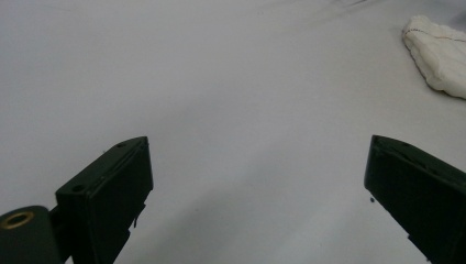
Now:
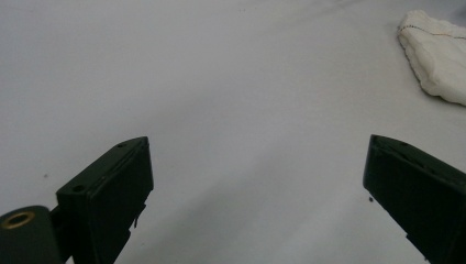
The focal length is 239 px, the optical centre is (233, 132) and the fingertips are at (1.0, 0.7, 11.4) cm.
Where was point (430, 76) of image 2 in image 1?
[436, 73]
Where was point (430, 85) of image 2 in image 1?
[435, 81]
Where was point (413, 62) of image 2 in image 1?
[419, 61]
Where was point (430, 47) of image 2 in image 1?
[434, 48]
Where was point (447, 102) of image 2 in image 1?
[451, 96]
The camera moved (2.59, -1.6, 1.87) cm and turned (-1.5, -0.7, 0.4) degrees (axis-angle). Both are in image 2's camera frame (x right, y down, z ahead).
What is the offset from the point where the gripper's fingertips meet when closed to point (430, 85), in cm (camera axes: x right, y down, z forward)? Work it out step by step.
Same point in image 1: (435, 81)
Lens distortion: small
With the camera's turn undone = (435, 81) rotated by (1.5, 0.7, -0.4) degrees = (441, 72)
Disparity in y = 72 - 85 = -13 px
Pixels from centre = 72 - 132 = -60 px
Depth = (focal length × move down - pixels from centre × move ahead) / disparity = (239 × (-1.6) - (-60) × 1.87) / (-13) = (-382.4 - (-112.2)) / (-13) = -270.2 / (-13) = 20.8 cm
Right of the camera ≈ 17.3 cm
Down from the camera ≈ -4.1 cm
Offset = (right, down, depth) - fingertips = (17.3, -4.1, 20.8) - (1.0, 0.7, 11.4) = (16.3, -4.8, 9.4) cm
Between the fingers? no
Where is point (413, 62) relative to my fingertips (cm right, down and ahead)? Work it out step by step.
Same point in image 1: (419, 61)
Lens distortion: small, but the point shifts too little to triangulate reliably
Estimated depth ≈ 23.7 cm
Right of the camera ≈ 18.1 cm
Down from the camera ≈ -7.0 cm
Offset = (right, down, depth) - fingertips = (18.1, -7.0, 23.7) - (1.0, 0.7, 11.4) = (17.1, -7.7, 12.3) cm
Between the fingers? no
